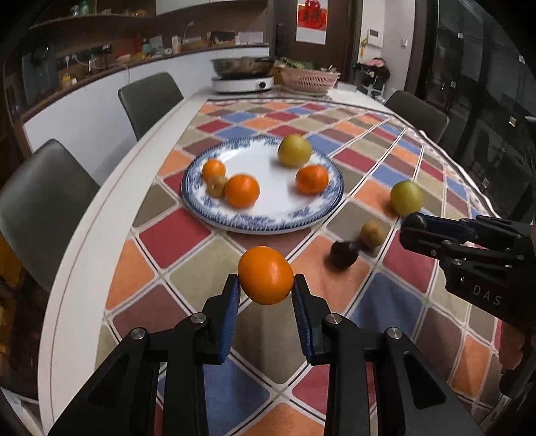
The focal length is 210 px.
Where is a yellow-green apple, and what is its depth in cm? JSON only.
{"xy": [294, 150], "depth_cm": 26.9}
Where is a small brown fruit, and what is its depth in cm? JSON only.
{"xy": [215, 185], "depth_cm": 23.6}
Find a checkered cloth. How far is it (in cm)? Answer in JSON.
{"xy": [187, 235], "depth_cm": 21.5}
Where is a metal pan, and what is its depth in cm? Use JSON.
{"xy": [243, 71], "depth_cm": 58.5}
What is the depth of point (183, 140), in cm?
37.5
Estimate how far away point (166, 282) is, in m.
0.177
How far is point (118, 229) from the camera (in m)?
0.219
